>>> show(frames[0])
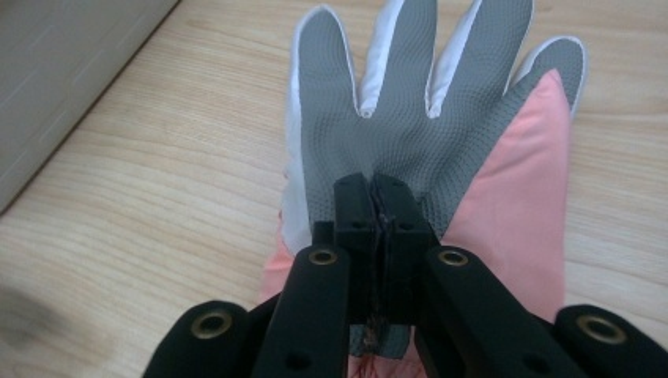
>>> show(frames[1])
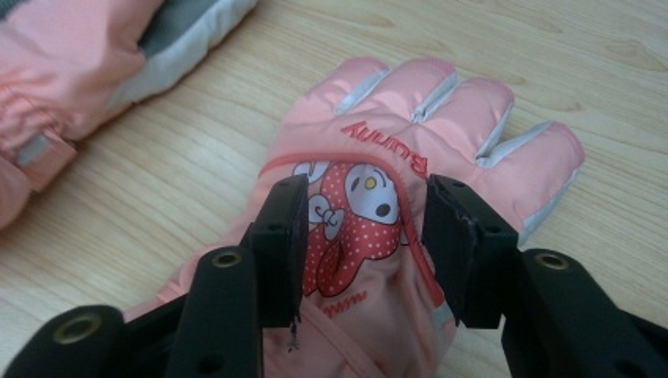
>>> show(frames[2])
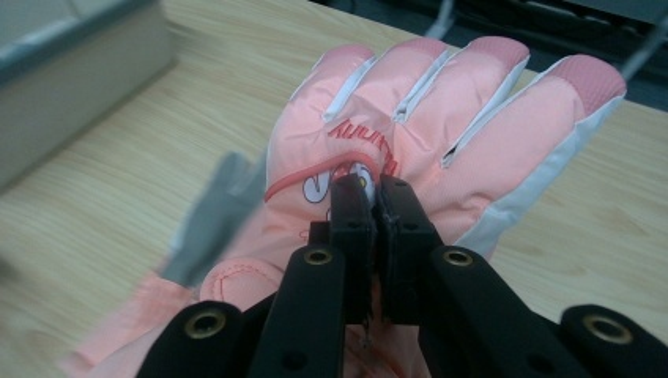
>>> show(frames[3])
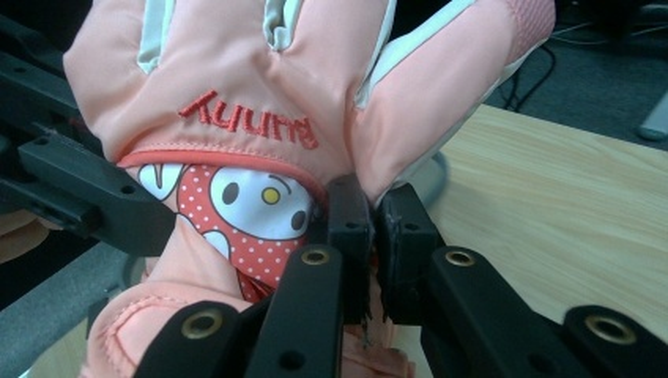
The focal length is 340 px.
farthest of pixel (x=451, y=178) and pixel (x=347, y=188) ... pixel (x=451, y=178)
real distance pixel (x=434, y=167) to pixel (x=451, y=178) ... 101 mm
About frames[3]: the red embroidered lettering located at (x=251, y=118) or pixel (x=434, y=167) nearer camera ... the red embroidered lettering located at (x=251, y=118)
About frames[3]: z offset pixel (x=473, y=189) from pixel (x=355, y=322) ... 290 mm
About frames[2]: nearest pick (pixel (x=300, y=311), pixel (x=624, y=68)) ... pixel (x=300, y=311)
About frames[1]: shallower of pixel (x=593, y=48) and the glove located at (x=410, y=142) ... the glove located at (x=410, y=142)
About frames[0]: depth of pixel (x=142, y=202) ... 184 mm
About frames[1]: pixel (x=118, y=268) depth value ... 130 mm
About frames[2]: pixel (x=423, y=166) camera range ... 130 mm
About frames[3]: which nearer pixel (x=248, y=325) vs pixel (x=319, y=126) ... pixel (x=248, y=325)
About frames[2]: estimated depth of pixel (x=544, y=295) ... 253 mm
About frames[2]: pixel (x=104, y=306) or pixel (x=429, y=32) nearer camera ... pixel (x=104, y=306)
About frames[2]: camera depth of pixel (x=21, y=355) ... 213 mm
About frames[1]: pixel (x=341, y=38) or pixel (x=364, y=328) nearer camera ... pixel (x=364, y=328)
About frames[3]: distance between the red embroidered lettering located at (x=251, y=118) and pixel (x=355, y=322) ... 58 mm
